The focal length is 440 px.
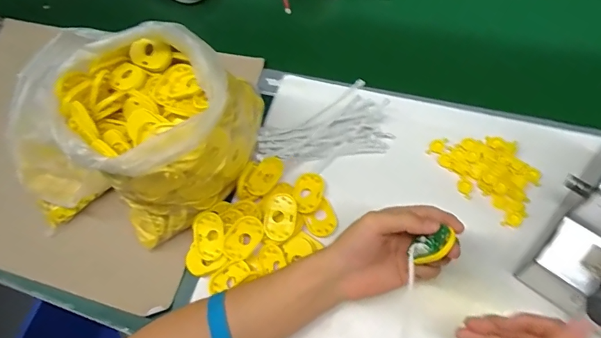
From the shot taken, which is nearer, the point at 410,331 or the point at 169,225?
the point at 410,331

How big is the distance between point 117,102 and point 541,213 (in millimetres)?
483

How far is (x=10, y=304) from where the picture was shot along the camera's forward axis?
134.8cm

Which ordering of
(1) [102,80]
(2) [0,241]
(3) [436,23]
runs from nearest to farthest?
(1) [102,80] < (3) [436,23] < (2) [0,241]

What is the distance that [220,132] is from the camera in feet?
1.425

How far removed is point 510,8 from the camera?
0.802 metres

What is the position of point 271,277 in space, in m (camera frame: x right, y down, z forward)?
(-0.030, 0.114, 0.458)

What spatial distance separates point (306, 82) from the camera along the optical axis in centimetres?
60.6

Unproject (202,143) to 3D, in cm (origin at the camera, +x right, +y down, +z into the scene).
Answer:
(-9.2, -2.5, 41.2)

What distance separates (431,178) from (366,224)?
147 millimetres

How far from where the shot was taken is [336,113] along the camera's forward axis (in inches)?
22.44

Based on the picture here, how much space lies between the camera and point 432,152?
53.7cm

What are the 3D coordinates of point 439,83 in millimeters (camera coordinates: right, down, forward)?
(281, -173, 881)

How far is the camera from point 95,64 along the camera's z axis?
0.492 m

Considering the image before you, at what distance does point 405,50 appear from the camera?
847 millimetres

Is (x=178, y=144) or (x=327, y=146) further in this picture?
(x=327, y=146)

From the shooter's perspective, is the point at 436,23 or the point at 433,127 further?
the point at 436,23

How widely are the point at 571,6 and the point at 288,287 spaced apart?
0.734m

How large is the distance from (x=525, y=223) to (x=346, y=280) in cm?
21.5

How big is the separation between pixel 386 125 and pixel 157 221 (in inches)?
12.12

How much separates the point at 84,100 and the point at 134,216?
146 millimetres

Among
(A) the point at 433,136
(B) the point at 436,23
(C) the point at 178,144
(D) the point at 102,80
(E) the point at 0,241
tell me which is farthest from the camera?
(E) the point at 0,241

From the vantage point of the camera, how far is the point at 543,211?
0.492m
